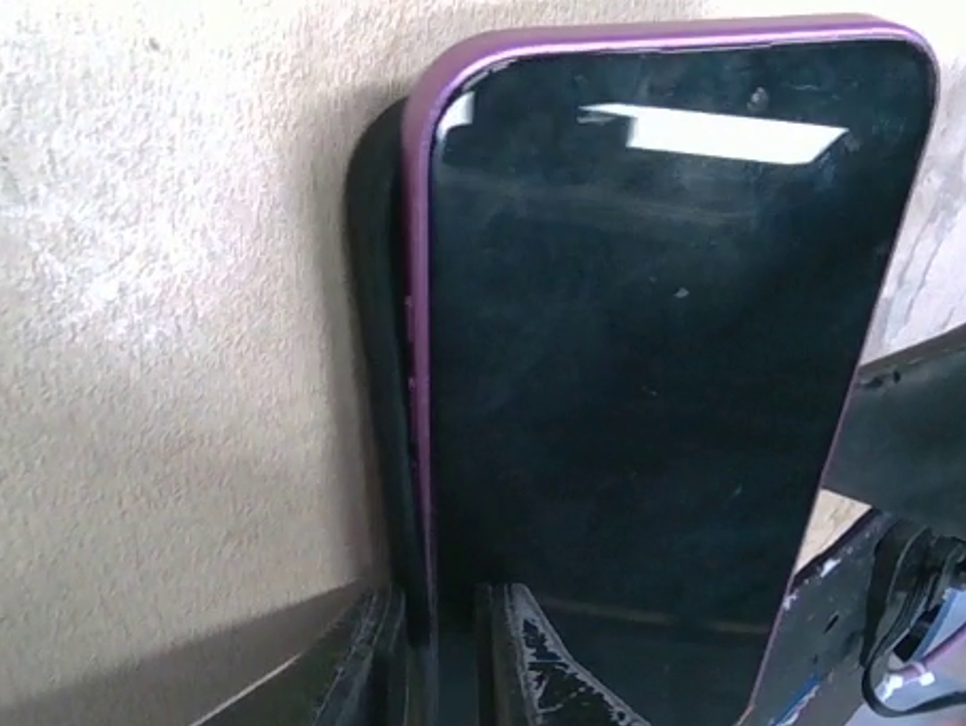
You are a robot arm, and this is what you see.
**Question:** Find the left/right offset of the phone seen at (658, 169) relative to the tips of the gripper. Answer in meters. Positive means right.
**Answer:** 0.028

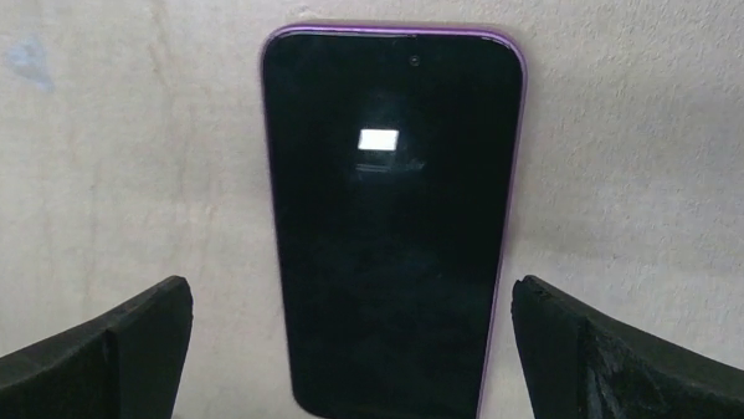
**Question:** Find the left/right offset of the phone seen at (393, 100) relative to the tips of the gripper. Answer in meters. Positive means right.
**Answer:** 0.011

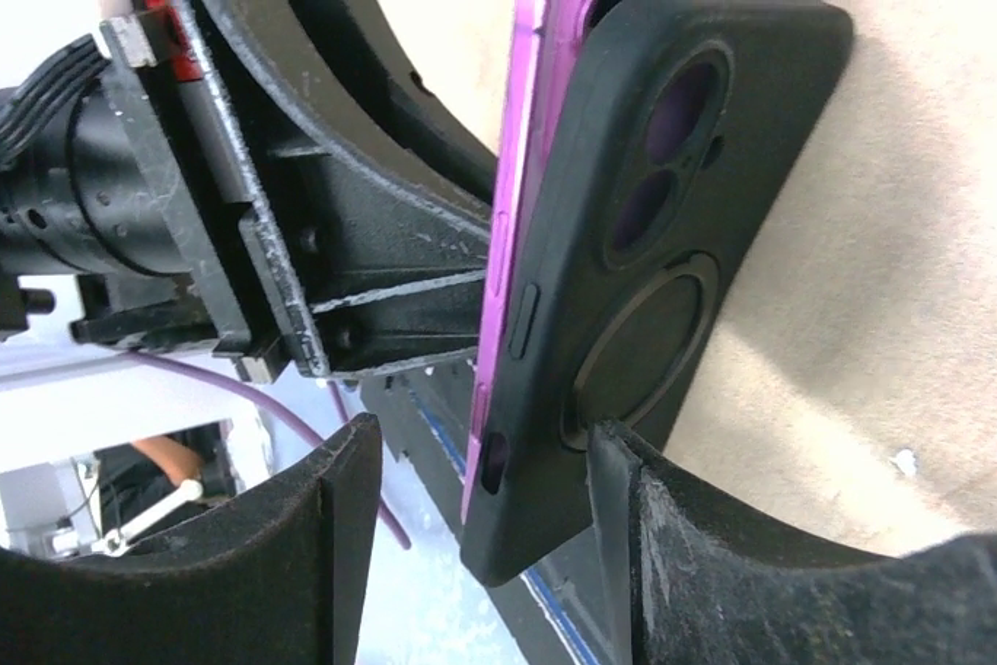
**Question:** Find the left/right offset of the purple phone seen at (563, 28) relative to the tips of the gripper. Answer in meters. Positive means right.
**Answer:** 0.013

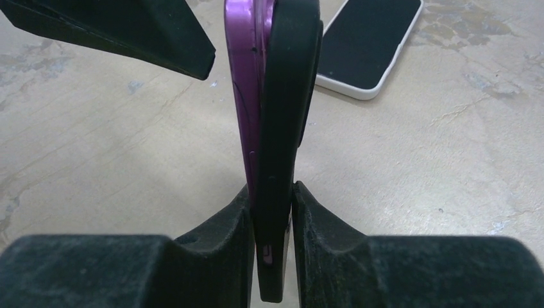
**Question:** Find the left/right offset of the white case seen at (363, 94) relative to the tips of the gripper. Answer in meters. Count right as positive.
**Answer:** 0.075

